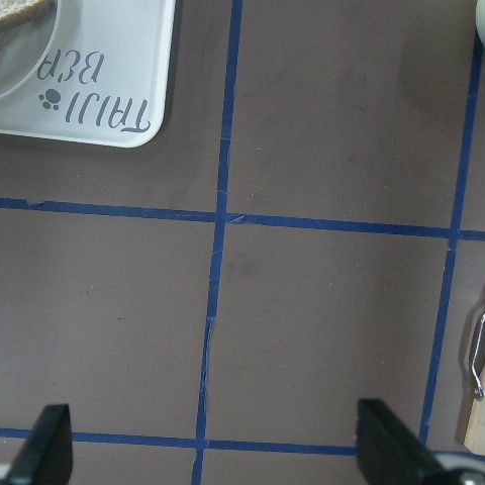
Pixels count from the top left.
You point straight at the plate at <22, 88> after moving 15.8 cm to the left and 17.1 cm up.
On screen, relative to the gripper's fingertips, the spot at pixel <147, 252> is higher.
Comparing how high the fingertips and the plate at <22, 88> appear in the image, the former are lower.
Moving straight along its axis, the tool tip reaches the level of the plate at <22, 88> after 30.5 cm.
